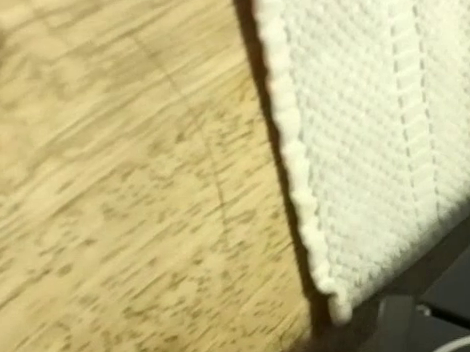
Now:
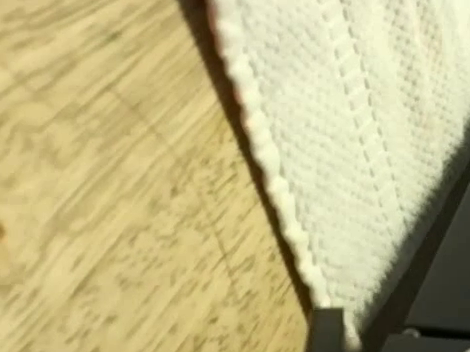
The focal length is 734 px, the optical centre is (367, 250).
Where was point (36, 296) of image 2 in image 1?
[17, 209]
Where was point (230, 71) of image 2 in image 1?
[261, 34]
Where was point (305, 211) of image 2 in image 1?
[319, 178]
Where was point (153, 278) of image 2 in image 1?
[141, 213]
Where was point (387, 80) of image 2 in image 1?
[448, 64]
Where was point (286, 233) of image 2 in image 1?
[293, 195]
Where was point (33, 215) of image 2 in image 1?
[29, 138]
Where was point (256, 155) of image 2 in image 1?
[275, 117]
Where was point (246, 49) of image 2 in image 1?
[283, 15]
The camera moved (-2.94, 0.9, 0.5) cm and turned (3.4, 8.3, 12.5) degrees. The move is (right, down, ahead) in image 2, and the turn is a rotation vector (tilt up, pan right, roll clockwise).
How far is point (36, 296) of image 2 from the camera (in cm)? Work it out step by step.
Same point in image 1: (17, 209)
Lens distortion: small
With the camera's turn undone = (17, 209) rotated by (-3.4, -8.3, -12.5) degrees = (-120, 346)
Shift in x = -120 - 36 = -156 px
Pixels from centre = -120 - 367 = -487 px
Depth = (focal length * move right - pixels from centre * move ahead) / shift = (734 * (-2.94) - (-487) * 0.5) / (-156) = (-2157.96 - (-243.5)) / (-156) = -1914.46 / (-156) = 12.3 cm
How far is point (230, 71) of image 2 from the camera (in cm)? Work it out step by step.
Same point in image 1: (261, 34)
Lens distortion: small
With the camera's turn undone = (261, 34) rotated by (-3.4, -8.3, -12.5) degrees = (111, 114)
Shift in x = 111 - 230 = -119 px
Pixels from centre = 111 - 367 = -256 px
Depth = (focal length * move right - pixels from centre * move ahead) / shift = (734 * (-2.94) - (-256) * 0.5) / (-119) = (-2157.96 - (-128)) / (-119) = -2029.96 / (-119) = 17.1 cm
